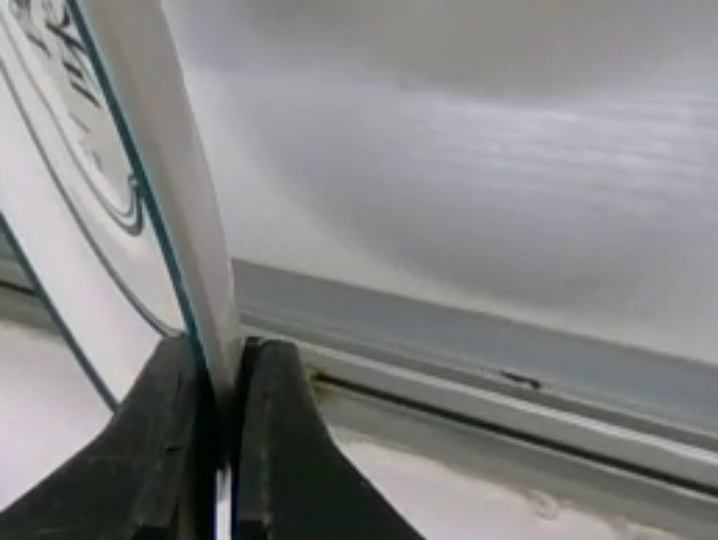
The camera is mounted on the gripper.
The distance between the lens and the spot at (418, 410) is 0.320 m.
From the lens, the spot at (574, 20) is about 0.239 m away.
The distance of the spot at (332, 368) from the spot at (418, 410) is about 0.030 m.
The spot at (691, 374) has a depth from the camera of 0.263 m.
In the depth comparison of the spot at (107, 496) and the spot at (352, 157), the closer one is the spot at (107, 496).
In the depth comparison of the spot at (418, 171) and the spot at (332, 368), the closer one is the spot at (418, 171).
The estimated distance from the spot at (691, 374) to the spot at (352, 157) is 0.100 m.
